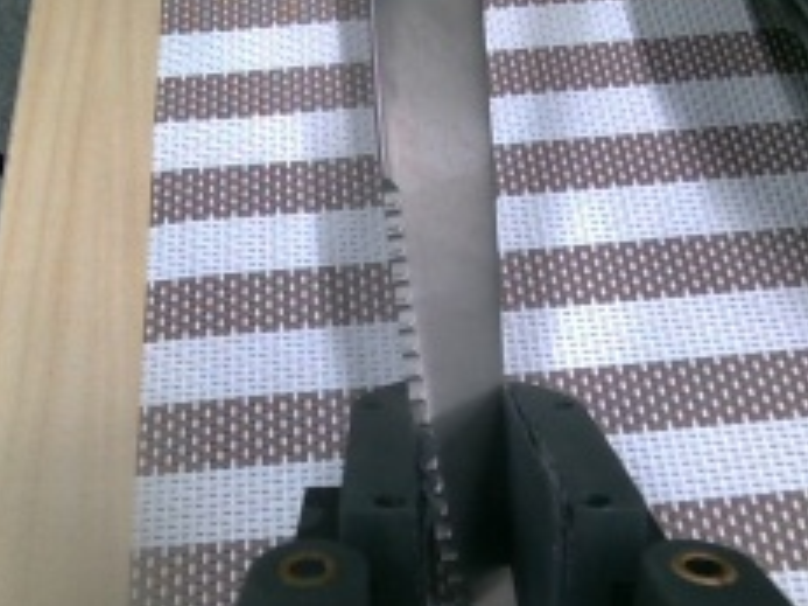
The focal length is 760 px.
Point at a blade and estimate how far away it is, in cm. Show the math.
Pixel: (431, 85)
Opposite edges: (405, 342), (499, 335)
Apparent size = √((499 − 405)² + (342 − 335)²) = 94 px
Actual size ≈ 1.2 cm
Depth = focal length × actual size ÷ apparent size = 760 × 1.2 ÷ 94 = 9.7 cm
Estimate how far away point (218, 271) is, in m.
0.13
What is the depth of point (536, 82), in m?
0.14
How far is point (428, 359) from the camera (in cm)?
9.4
